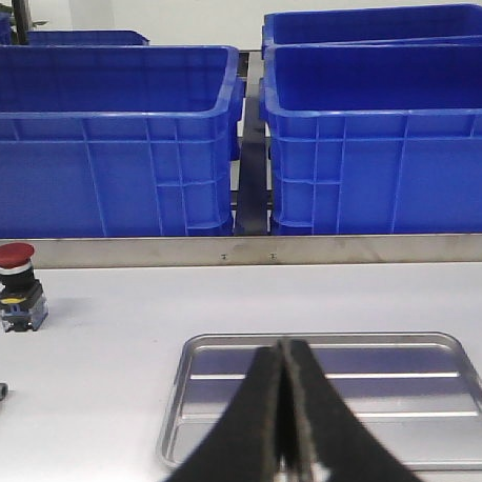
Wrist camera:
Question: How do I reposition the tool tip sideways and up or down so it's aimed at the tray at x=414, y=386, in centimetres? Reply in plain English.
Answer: 10.5 cm right and 17.8 cm down.

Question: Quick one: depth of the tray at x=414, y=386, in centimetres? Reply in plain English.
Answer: 40.6 cm from the camera.

